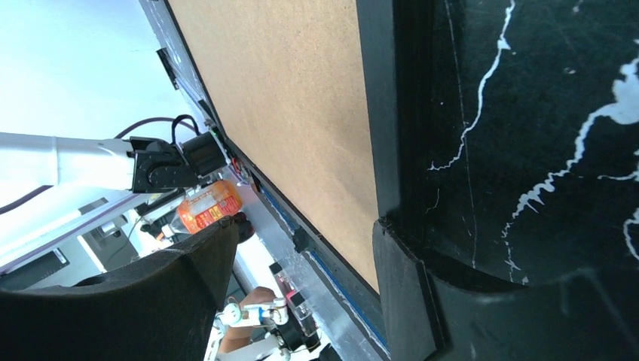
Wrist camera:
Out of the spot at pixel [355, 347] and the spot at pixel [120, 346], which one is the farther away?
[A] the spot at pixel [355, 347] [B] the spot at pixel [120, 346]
[A] the spot at pixel [355, 347]
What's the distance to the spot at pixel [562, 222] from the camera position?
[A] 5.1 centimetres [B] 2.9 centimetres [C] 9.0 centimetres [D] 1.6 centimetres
[C] 9.0 centimetres
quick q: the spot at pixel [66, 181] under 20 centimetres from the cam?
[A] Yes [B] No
[B] No
